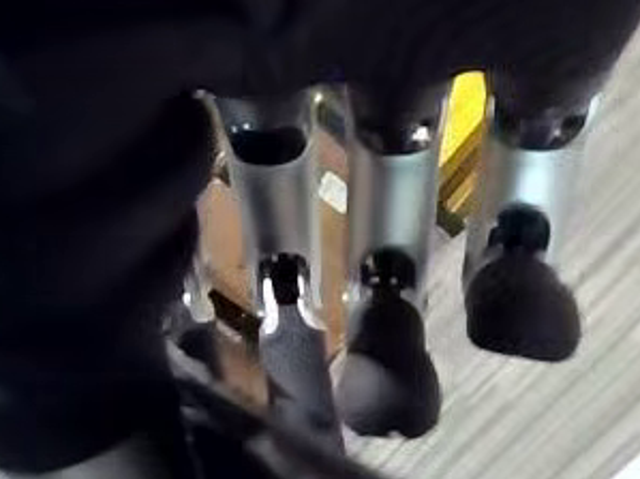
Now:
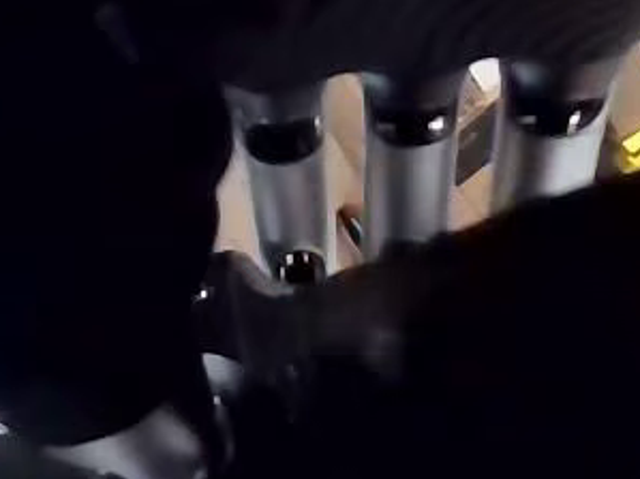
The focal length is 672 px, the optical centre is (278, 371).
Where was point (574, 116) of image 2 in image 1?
on the gripper
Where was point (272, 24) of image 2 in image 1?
on the gripper
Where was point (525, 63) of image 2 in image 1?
on the gripper
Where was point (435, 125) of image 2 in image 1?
on the gripper
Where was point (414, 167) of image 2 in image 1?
on the gripper
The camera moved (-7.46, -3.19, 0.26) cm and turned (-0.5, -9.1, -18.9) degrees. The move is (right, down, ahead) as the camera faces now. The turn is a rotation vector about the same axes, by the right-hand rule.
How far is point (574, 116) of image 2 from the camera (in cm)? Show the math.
Same point in image 1: it moves with the camera, so can't triangulate
Depth by eye ≈ 10.2 cm
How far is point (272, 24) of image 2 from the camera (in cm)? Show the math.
Same point in image 1: it moves with the camera, so can't triangulate
Depth by eye ≈ 6.2 cm
